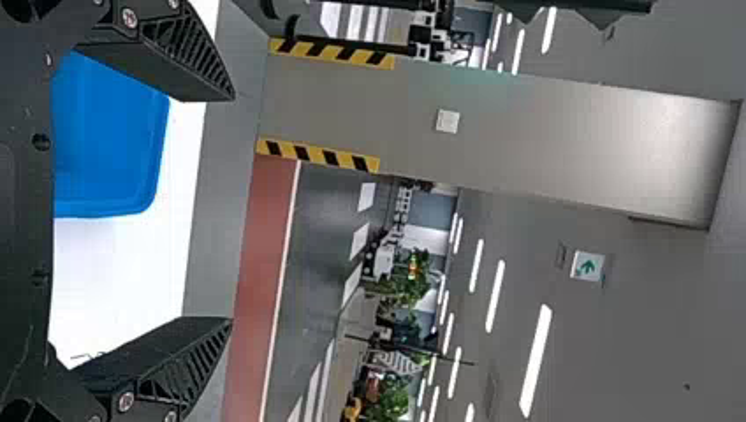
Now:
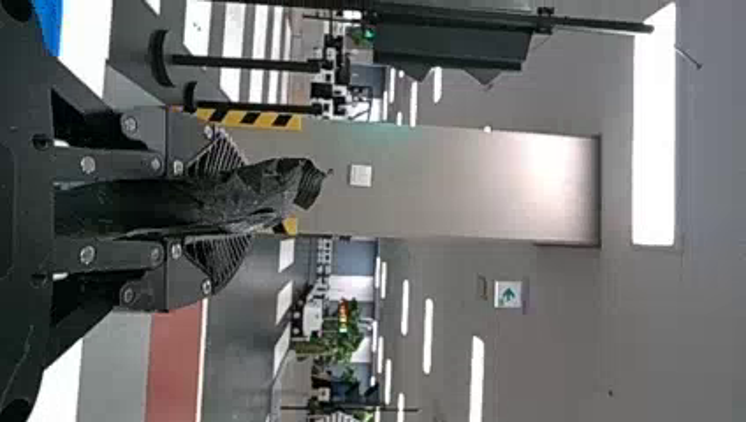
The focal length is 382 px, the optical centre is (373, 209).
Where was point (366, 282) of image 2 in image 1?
[441, 236]
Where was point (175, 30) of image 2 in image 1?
out of view
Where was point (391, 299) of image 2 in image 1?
[463, 256]
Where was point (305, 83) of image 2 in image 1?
[404, 23]
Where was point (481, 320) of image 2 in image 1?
[552, 289]
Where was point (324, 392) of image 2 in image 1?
[386, 331]
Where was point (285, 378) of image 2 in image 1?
[352, 311]
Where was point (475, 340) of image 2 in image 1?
[544, 308]
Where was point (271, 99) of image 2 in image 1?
[368, 37]
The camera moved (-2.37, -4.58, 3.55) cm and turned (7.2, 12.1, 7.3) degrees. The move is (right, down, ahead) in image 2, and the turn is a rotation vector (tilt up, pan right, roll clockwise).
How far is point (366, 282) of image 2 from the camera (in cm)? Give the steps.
In image 1: (441, 236)
Lens distortion: small
With the camera's turn undone = (441, 236) rotated by (-7.2, -12.1, -7.3) degrees = (366, 280)
Disparity in y = 280 - 282 = -2 px, too small to triangulate
Depth: about 838.6 cm
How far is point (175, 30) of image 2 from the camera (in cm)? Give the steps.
In image 1: out of view, so can't triangulate
Depth: about 227.0 cm
